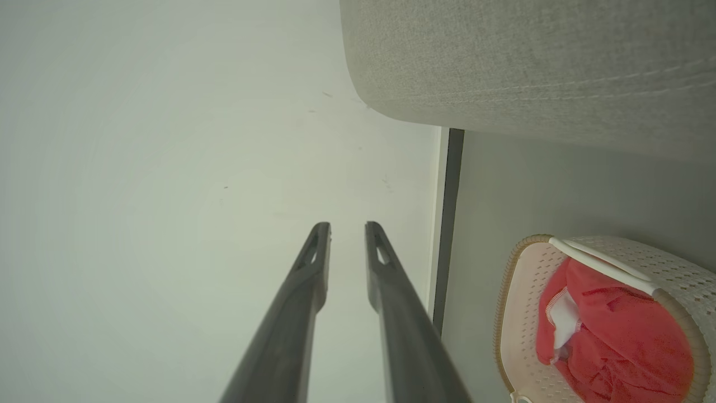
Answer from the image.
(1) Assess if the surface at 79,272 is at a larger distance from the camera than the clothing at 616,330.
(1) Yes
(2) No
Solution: (1) Yes
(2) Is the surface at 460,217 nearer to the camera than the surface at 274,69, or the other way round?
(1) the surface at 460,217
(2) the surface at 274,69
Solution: (2) the surface at 274,69
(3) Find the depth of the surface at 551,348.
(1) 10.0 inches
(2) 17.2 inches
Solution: (2) 17.2 inches
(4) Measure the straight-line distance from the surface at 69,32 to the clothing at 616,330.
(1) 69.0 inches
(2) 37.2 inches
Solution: (2) 37.2 inches
